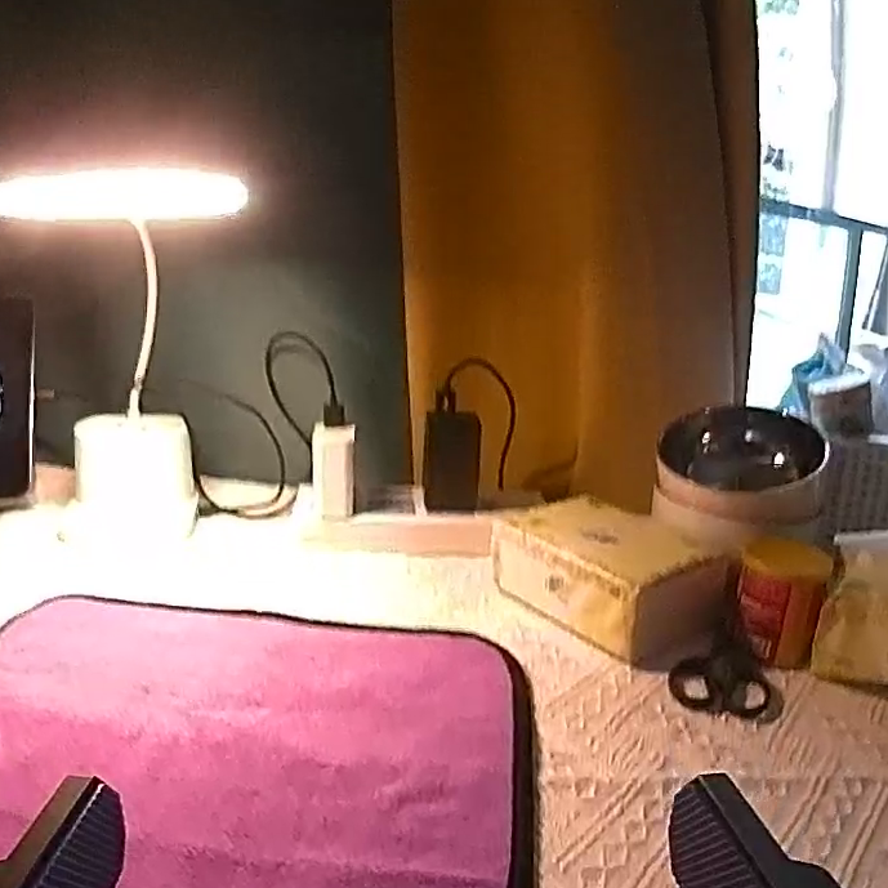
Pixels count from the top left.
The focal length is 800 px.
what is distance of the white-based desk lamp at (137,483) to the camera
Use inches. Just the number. 22.6
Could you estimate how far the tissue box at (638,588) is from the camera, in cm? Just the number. 41.5
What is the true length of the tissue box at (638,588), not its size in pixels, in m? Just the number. 0.151
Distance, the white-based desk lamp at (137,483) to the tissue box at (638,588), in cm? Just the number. 37.0
